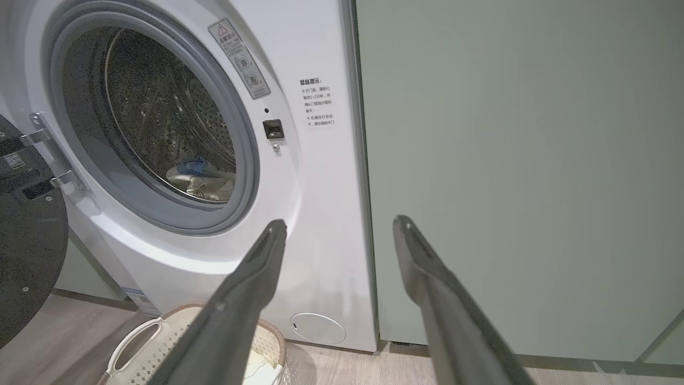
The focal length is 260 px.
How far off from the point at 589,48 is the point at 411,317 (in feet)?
1.332

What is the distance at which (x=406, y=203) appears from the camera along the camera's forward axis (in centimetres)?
31.3

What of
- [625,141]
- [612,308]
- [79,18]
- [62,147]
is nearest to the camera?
[625,141]

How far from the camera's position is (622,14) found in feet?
0.614

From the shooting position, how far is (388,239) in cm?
34.9

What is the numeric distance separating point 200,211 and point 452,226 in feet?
1.401

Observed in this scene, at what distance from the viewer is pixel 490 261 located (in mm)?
337

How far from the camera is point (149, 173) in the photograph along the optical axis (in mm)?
503

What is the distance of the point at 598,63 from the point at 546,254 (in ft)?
0.718

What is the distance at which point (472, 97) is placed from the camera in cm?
24.0

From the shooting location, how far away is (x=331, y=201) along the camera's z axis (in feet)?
1.096

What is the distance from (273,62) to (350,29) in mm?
80

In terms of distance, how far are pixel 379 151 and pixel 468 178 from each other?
101 mm

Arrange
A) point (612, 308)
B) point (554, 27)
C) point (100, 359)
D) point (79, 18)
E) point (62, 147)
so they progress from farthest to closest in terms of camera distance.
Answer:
point (100, 359), point (62, 147), point (612, 308), point (79, 18), point (554, 27)

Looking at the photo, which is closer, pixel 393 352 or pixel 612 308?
pixel 612 308

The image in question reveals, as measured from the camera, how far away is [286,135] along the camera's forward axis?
314 millimetres

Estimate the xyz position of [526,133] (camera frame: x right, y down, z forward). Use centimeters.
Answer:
(17.9, -5.7, 24.8)

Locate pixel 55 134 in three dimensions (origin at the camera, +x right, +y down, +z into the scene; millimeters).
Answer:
(-458, -93, 396)

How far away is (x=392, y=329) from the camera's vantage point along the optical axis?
457 millimetres

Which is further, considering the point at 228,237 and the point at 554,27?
the point at 228,237

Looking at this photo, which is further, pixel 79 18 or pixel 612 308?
pixel 612 308

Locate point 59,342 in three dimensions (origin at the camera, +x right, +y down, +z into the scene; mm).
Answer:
(-788, 421, 677)

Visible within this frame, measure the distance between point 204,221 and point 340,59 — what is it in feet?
1.185
